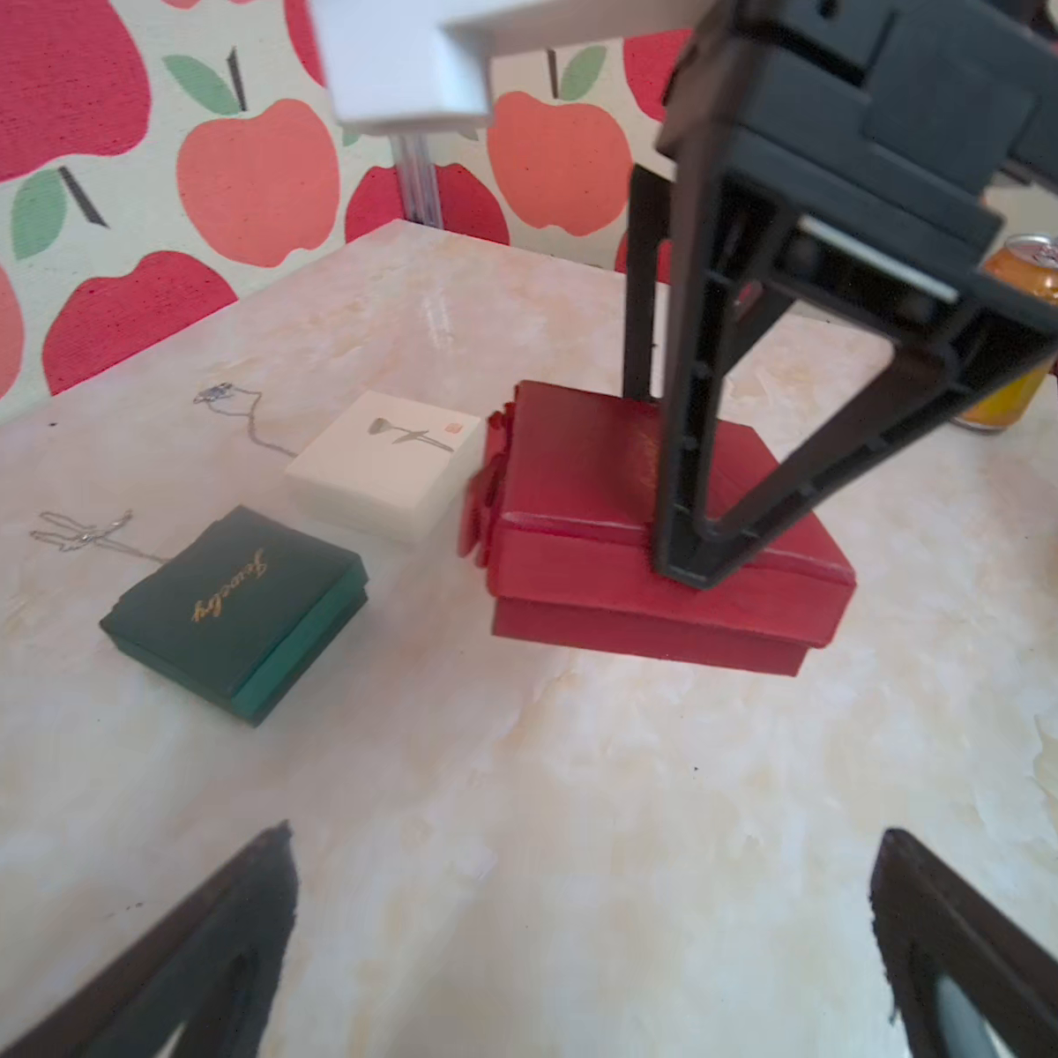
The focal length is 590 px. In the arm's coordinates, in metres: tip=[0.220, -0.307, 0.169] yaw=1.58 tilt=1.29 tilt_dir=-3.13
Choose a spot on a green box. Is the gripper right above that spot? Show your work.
Green box: pixel (228, 604)
Where the gripper would land: (587, 1034)
Gap right in the image ≈ -0.171 m
Gap up in the image ≈ 0.145 m
Image right, in the arm's axes = (cos(yaw), sin(yaw)) = (cos(1.58), sin(1.58)) = (-0.009, 1.000)
Image up, in the arm's axes = (-sin(yaw), cos(yaw)) = (-1.000, -0.009)
Move = gap right * image right + gap up * image up = -0.171 * (-0.009, 1.000) + 0.145 * (-1.000, -0.009) = (-0.143, -0.172) m
Target = tip + move = (0.220, -0.307) + (-0.143, -0.172) = (0.077, -0.479) m
Distance to move = sqrt((-0.143)^2 + (-0.172)^2) = 0.224 m
Lined up (within 0.02 m)? 0.224 >= 0.02, so no
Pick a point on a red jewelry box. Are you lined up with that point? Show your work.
Red jewelry box: pixel (576, 495)
Where the gripper would land: (587, 1034)
Gap right in the image ≈ -0.002 m
Gap up in the image ≈ 0.067 m
Image right, in the arm's axes = (cos(yaw), sin(yaw)) = (cos(1.58), sin(1.58)) = (-0.009, 1.000)
Image up, in the arm's axes = (-sin(yaw), cos(yaw)) = (-1.000, -0.009)
Move = gap right * image right + gap up * image up = -0.002 * (-0.009, 1.000) + 0.067 * (-1.000, -0.009) = (-0.067, -0.003) m
Target = tip + move = (0.220, -0.307) + (-0.067, -0.003) = (0.153, -0.310) m
Distance to move = sqrt((-0.067)^2 + (-0.003)^2) = 0.067 m
Lined up (within 0.02 m)? 0.067 >= 0.02, so no
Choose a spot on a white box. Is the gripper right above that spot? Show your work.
White box: pixel (384, 458)
Where the gripper would land: (587, 1034)
Gap right in the image ≈ -0.122 m
Gap up in the image ≈ 0.249 m
Image right, in the arm's axes = (cos(yaw), sin(yaw)) = (cos(1.58), sin(1.58)) = (-0.009, 1.000)
Image up, in the arm's axes = (-sin(yaw), cos(yaw)) = (-1.000, -0.009)
Move = gap right * image right + gap up * image up = -0.122 * (-0.009, 1.000) + 0.249 * (-1.000, -0.009) = (-0.248, -0.124) m
Target = tip + move = (0.220, -0.307) + (-0.248, -0.124) = (-0.028, -0.431) m
Distance to move = sqrt((-0.248)^2 + (-0.124)^2) = 0.277 m
Lined up (within 0.02 m)? 0.277 >= 0.02, so no
